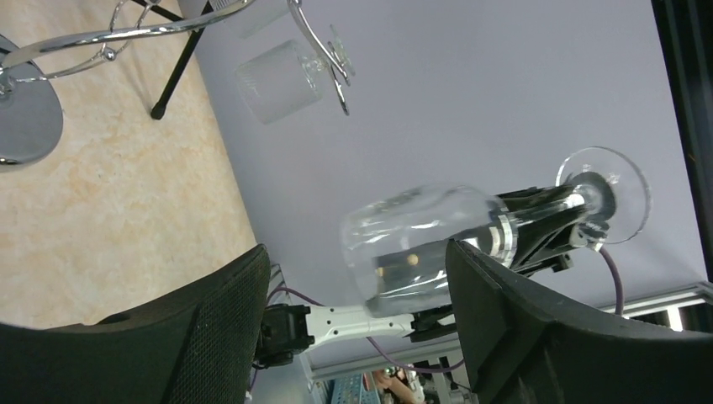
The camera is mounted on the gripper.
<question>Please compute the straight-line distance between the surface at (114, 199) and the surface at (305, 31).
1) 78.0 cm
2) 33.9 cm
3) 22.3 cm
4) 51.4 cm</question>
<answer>2</answer>
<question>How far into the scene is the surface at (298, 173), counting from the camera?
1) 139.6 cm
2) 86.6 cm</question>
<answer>2</answer>
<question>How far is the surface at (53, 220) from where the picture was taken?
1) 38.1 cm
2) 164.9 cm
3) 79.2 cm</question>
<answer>1</answer>
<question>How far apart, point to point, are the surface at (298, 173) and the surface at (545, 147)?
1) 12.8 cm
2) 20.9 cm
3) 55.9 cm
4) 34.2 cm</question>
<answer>3</answer>
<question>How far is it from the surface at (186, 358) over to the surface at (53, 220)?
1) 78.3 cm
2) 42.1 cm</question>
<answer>2</answer>
